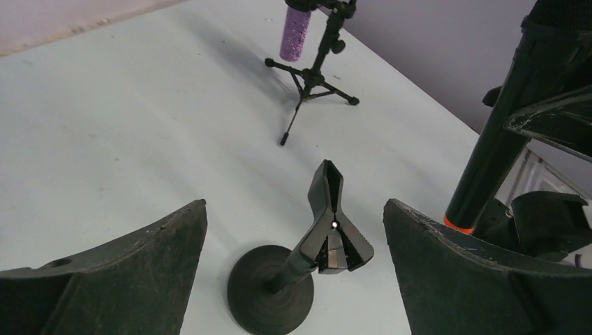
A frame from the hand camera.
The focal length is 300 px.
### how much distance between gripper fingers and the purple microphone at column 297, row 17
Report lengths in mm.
I estimate 403 mm.

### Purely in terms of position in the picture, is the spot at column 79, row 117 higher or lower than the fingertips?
The spot at column 79, row 117 is higher in the picture.

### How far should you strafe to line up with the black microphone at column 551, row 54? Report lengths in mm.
181 mm right or so.

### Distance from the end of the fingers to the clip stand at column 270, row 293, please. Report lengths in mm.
It's 262 mm.

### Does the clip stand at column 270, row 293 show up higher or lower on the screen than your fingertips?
The clip stand at column 270, row 293 is lower in the image.

